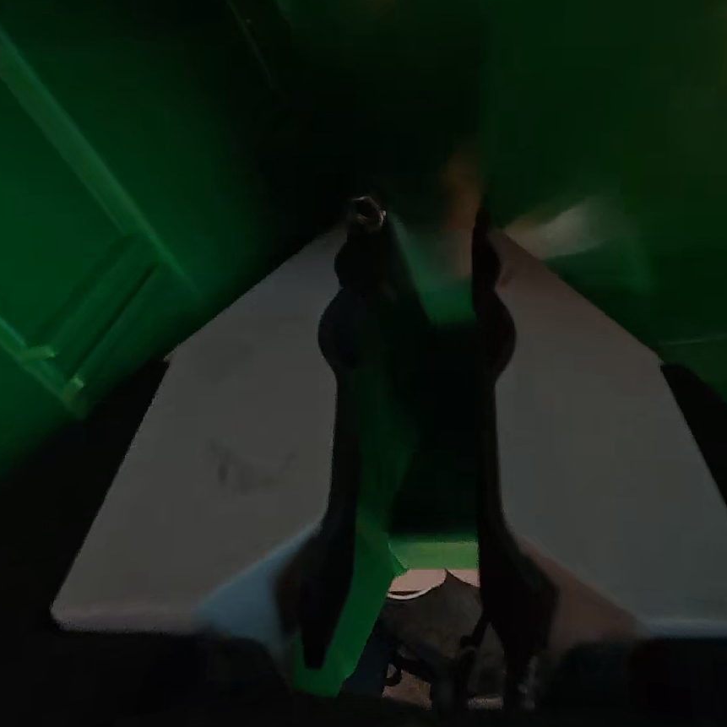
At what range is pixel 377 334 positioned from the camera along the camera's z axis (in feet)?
0.53

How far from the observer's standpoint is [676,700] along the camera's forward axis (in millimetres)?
60

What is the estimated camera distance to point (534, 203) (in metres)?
0.14

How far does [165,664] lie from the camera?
66 mm

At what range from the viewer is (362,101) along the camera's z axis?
0.14 meters

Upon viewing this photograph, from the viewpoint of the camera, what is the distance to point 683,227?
13.7cm

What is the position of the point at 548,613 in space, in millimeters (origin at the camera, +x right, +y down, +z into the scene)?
(19, 25, 72)

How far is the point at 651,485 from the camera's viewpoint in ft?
0.25

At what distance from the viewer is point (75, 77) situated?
0.10m

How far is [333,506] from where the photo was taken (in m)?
0.07

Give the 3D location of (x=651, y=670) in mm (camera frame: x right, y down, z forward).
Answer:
(27, 28, 64)
